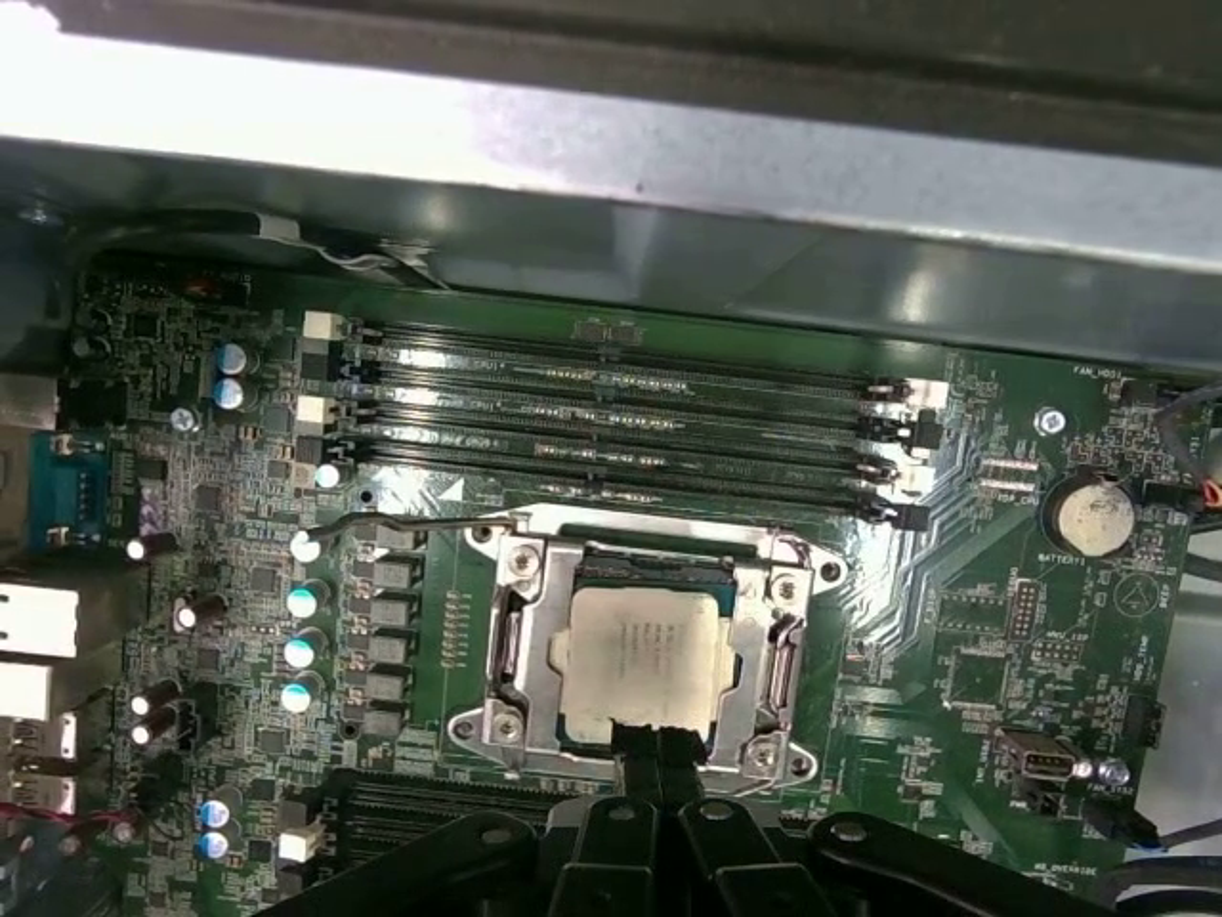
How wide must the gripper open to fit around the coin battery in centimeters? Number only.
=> 2.3
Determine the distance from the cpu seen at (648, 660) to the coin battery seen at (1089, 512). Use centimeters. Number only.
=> 12.4
